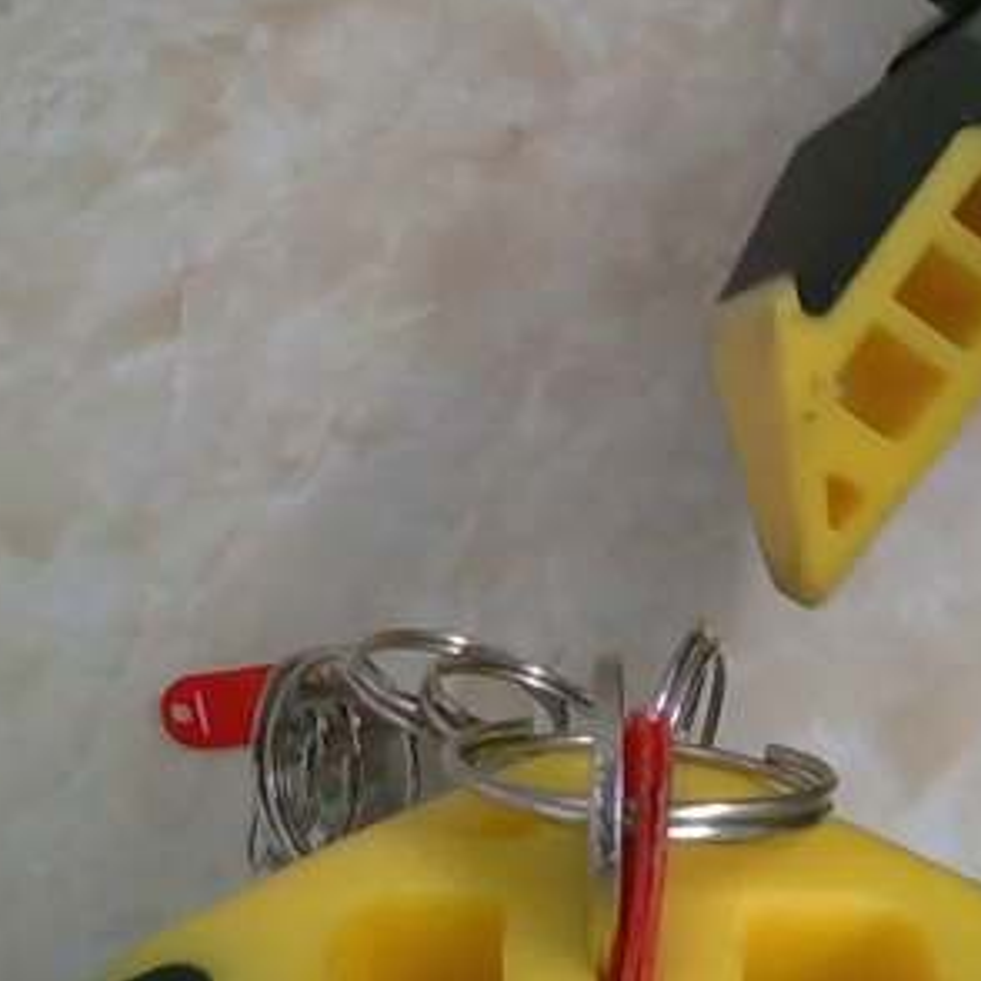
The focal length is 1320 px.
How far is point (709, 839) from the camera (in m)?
0.076
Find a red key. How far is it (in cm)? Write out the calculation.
Position in the image: (228, 705)
Edges: (158, 707), (258, 707)
Apparent size = 258 - 158 = 100 px
Physical size ≈ 3.0 cm
Depth = focal length · physical size / apparent size = 1320 · 3.0 / 100 = 39.6 cm
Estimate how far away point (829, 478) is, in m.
0.149
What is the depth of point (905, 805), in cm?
34.2
